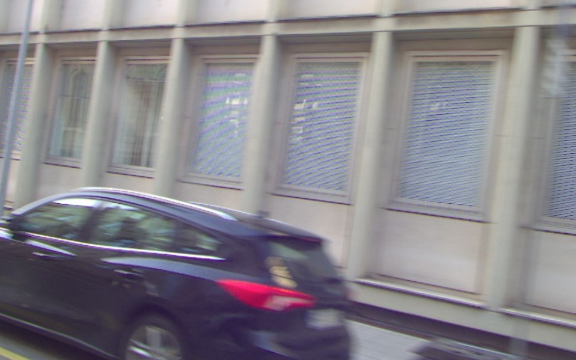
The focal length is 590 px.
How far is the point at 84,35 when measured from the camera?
38.9 feet

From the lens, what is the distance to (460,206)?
8.16 m

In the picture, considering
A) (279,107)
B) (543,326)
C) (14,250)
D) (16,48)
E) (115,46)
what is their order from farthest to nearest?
(16,48) > (115,46) > (279,107) > (543,326) > (14,250)

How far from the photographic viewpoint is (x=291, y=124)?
964 cm

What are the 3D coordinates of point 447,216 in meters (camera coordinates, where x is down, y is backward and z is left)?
(0.49, -8.19, -2.16)

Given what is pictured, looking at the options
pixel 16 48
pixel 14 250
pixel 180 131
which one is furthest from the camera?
pixel 16 48

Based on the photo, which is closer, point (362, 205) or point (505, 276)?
point (505, 276)

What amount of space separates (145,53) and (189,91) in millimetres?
1431

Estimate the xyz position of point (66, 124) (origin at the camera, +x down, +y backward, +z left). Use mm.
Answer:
(-1194, -13068, 4951)

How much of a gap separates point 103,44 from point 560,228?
8.70 metres

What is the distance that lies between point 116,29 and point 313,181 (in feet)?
16.7

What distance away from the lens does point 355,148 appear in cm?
898

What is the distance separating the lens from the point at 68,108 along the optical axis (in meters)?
13.1

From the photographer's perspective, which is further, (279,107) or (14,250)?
(279,107)

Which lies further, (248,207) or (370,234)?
(248,207)

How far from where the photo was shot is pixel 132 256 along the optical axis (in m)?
4.72

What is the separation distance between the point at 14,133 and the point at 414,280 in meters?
8.95

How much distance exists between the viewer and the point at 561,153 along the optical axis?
7.70 m

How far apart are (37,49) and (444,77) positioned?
28.5ft

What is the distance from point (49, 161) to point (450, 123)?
27.7 feet

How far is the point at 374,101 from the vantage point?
8.55m

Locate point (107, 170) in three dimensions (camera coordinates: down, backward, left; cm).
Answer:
(-18, -1156, 356)

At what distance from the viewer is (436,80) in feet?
27.9
